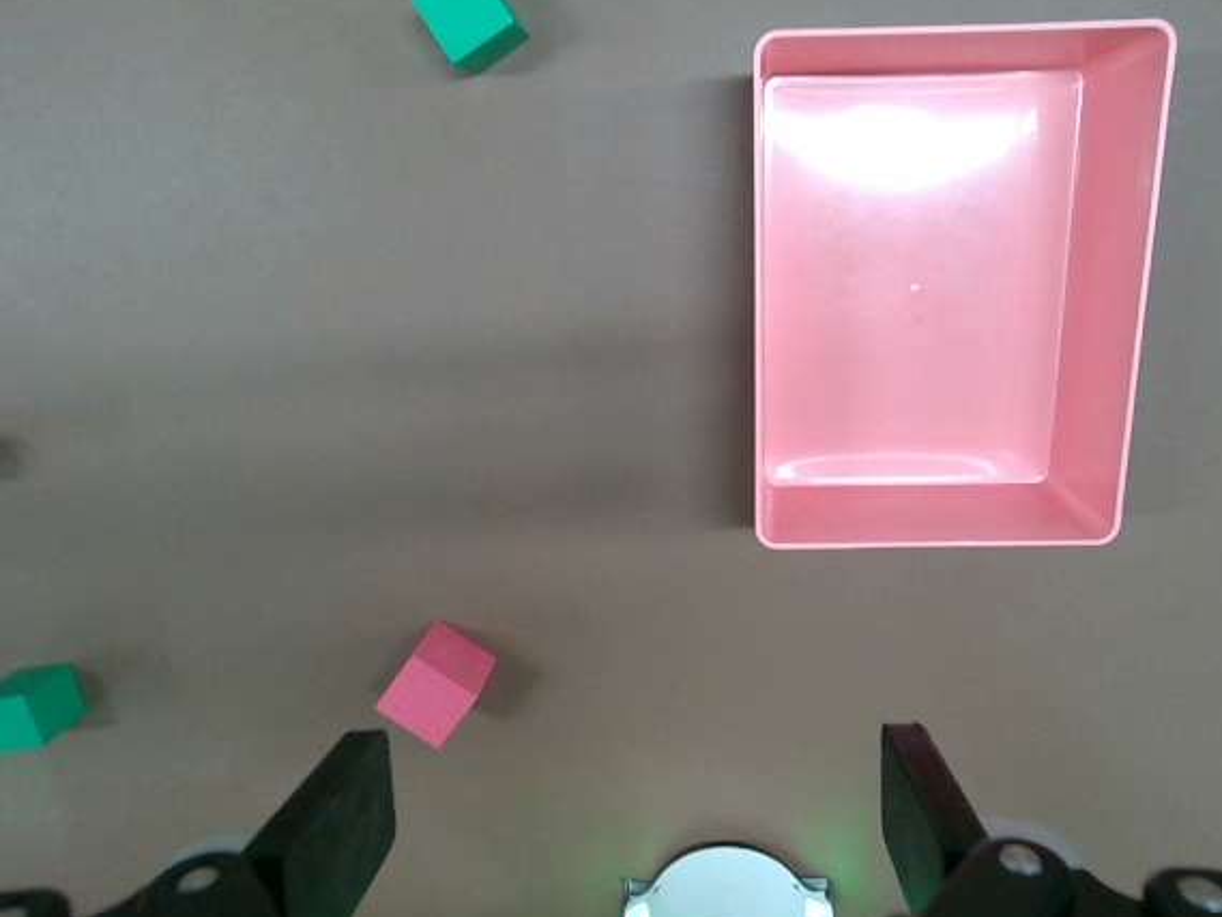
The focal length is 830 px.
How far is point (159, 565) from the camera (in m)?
0.691
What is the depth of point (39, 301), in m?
0.632
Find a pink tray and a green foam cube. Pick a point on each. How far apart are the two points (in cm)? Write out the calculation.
Pink tray: at (956, 179), depth ≈ 58.5 cm
Green foam cube: at (464, 11), depth ≈ 52.2 cm
Offset in the image plane ≈ 34.2 cm
Depth offset = 58.5 − 52.2 = 6.3 cm
Distance = √(offset in the image plane² + depth offset²) = √(34.2² + 6.3²) = 34.8 cm
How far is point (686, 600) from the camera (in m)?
0.684
